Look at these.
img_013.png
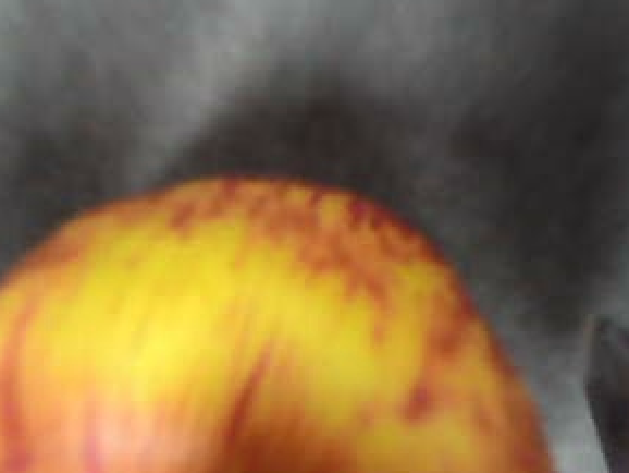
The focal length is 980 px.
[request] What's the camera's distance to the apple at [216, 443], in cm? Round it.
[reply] roughly 8cm
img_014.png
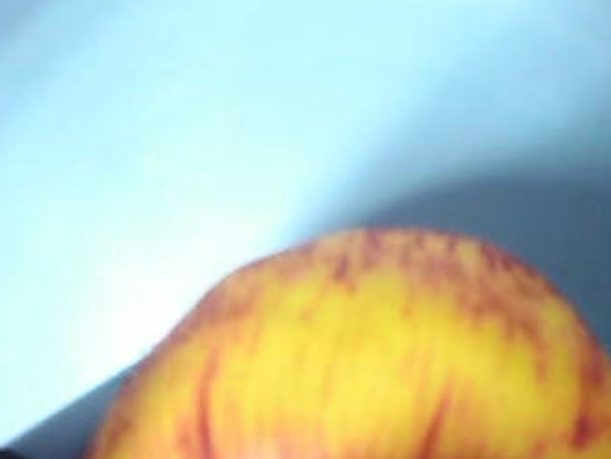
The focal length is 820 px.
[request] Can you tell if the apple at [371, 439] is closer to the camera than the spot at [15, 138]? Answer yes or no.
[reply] yes
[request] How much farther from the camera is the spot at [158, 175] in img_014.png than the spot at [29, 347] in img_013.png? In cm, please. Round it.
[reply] 7cm
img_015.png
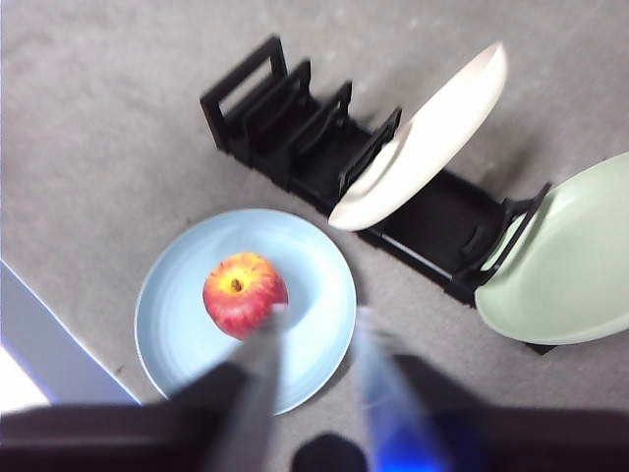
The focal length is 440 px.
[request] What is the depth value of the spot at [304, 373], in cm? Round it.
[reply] roughly 39cm
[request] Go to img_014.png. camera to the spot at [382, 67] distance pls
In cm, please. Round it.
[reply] roughly 14cm
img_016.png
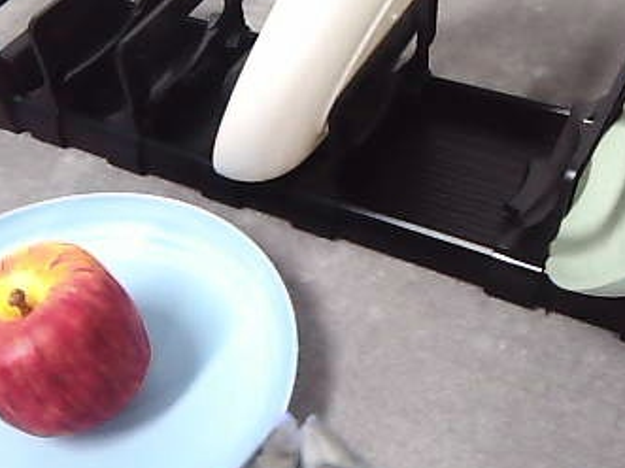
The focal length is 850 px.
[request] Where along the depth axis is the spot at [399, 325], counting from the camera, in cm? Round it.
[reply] roughly 38cm
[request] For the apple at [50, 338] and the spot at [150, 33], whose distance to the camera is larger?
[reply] the spot at [150, 33]
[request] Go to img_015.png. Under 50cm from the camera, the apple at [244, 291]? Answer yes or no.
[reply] yes
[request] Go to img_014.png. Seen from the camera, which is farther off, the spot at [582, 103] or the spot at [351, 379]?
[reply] the spot at [582, 103]
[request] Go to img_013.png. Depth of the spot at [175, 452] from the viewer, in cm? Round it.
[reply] roughly 8cm
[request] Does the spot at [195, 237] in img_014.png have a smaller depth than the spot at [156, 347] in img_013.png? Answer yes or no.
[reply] no
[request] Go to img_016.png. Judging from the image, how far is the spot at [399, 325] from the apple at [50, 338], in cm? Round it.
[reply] roughly 15cm
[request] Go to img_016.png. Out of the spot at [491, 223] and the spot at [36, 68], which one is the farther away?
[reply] the spot at [36, 68]
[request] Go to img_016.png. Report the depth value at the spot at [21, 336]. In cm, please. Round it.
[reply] roughly 30cm
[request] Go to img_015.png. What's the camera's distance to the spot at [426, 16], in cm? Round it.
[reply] roughly 62cm
